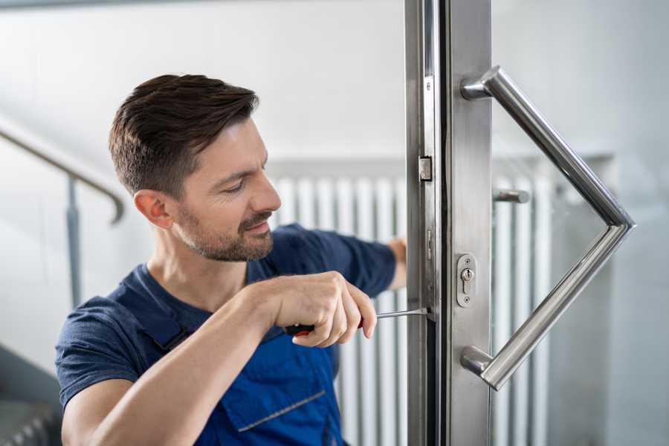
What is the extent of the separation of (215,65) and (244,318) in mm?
333

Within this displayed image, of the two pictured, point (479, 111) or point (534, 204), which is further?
point (534, 204)

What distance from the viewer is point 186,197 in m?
0.57

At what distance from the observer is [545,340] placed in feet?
2.53

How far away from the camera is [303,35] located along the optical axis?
1.05 meters

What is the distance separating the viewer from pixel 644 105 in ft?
2.51

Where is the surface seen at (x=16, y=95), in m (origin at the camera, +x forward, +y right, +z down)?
(0.74, -0.44, -0.18)

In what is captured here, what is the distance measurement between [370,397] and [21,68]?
97 cm

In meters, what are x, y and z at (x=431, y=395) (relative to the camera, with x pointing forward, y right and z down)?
(0.60, 0.11, 0.19)

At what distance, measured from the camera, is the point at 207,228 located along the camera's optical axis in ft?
1.92

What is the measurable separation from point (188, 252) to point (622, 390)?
681mm

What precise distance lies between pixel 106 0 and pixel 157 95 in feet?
0.60

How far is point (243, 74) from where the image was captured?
718 mm

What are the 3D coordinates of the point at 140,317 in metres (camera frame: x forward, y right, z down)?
(0.66, -0.24, 0.12)

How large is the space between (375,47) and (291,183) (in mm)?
343

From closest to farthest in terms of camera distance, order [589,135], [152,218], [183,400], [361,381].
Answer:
[183,400] → [152,218] → [589,135] → [361,381]

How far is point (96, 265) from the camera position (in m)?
0.88

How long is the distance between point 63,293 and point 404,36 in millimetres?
665

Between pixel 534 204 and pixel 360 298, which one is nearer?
pixel 360 298

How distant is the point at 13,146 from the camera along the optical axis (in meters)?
0.81

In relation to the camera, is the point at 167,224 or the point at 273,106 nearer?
the point at 167,224

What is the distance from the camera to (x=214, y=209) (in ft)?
1.88

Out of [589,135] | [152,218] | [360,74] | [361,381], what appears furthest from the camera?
[361,381]
